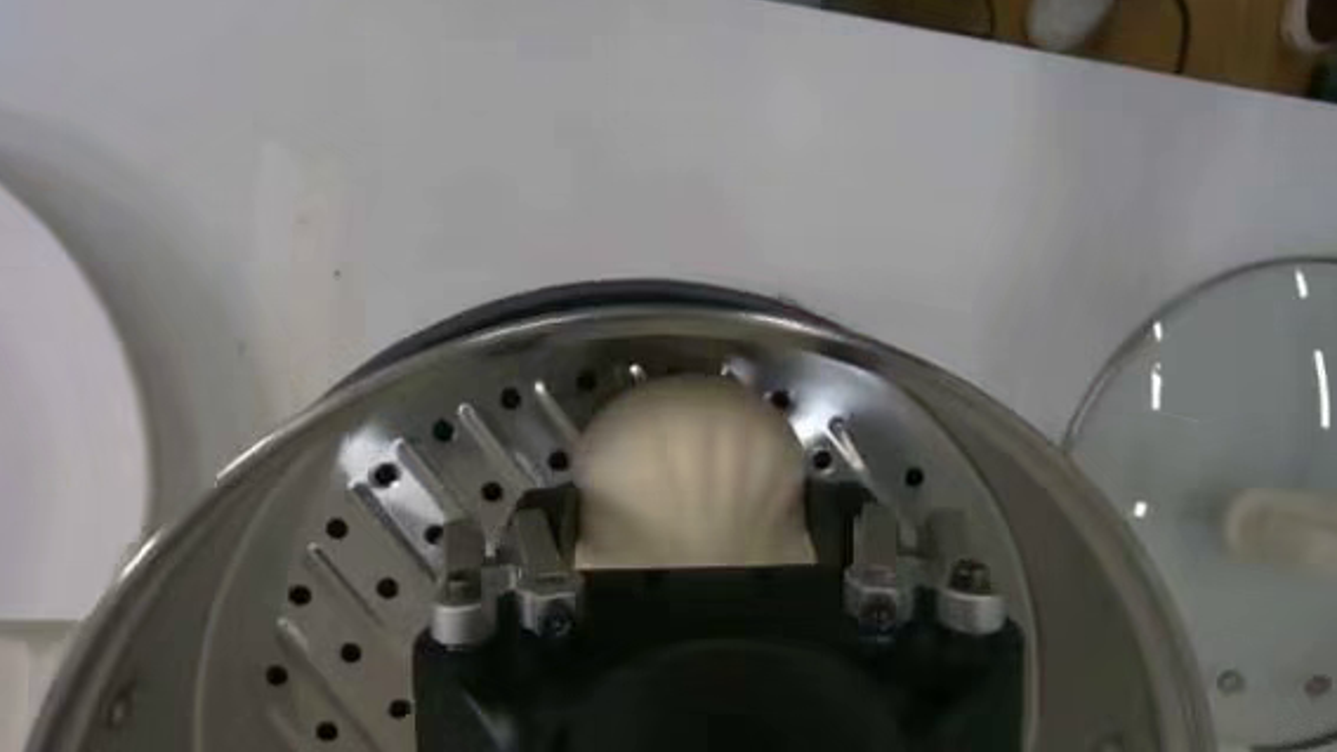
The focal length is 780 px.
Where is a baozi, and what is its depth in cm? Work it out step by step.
Pixel: (689, 470)
Edges: (577, 474), (805, 469)
Apparent size = sqrt((805 - 577)**2 + (474 - 469)**2) = 228 px
Real size ~ 7.1 cm
Distance = focal length * real size / apparent size = 780 * 7.1 / 228 = 24.3 cm
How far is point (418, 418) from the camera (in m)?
0.239
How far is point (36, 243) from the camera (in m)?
0.334
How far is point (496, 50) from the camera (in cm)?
37.2
